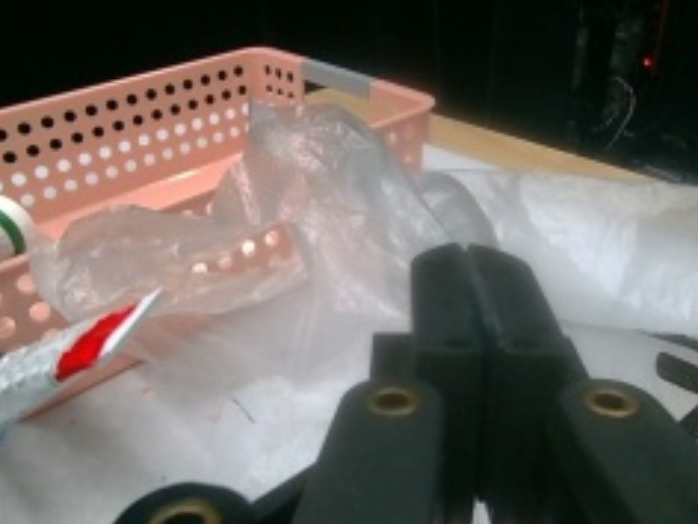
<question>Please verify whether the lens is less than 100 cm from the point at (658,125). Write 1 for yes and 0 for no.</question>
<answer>0</answer>
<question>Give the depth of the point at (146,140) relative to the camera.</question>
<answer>51.9 cm</answer>
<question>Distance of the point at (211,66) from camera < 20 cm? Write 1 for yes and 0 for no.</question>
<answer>0</answer>
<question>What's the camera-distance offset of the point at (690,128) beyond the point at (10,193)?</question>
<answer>136.4 cm</answer>
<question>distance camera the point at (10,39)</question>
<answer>105.2 cm</answer>
